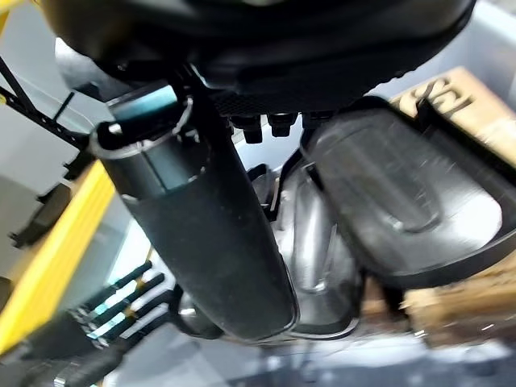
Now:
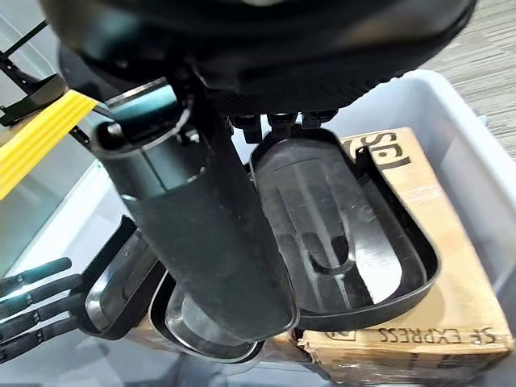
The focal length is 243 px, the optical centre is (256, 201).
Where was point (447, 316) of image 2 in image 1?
out of view
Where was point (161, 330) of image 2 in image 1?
hidden
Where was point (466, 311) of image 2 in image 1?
out of view
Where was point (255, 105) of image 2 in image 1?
on the gripper
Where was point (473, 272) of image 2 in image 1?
out of view
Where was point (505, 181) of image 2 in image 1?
out of view
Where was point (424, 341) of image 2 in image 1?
out of view
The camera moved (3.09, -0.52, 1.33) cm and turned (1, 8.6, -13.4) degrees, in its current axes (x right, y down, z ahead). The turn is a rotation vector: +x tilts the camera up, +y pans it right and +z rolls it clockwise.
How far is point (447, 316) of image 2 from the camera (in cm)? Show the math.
Same point in image 1: out of view, so can't triangulate
Depth ≈ 16.9 cm
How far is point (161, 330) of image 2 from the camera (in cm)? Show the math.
Same point in image 1: hidden, so can't triangulate
Depth ≈ 25.4 cm
